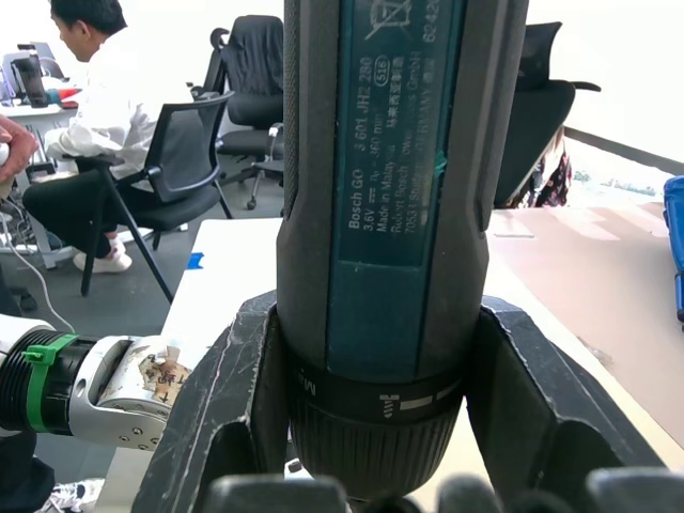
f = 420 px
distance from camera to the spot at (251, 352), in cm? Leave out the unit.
6.6
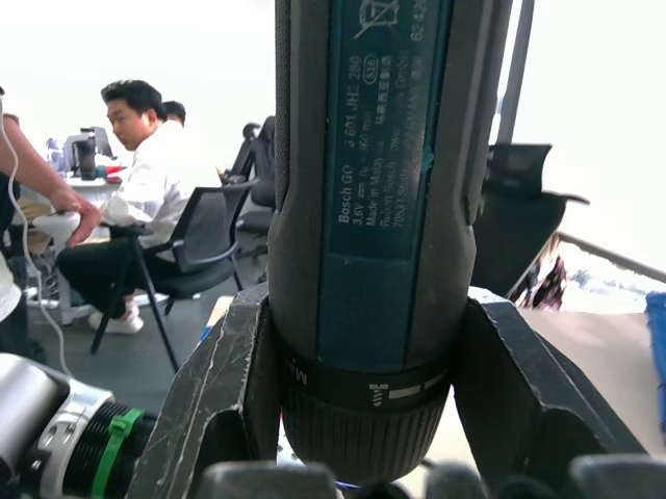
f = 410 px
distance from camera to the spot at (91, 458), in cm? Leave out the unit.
24.4
